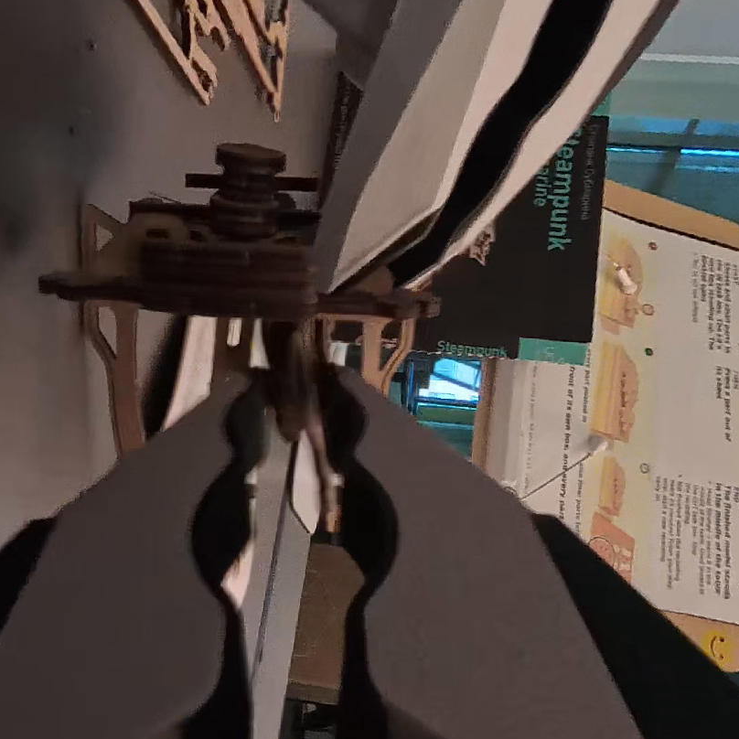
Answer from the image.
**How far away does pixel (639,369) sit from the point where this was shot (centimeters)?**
54.1 cm.

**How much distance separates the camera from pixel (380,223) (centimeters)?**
13.4 cm.

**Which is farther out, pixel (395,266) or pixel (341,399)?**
Pixel (395,266).

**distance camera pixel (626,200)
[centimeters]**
58.9 cm.

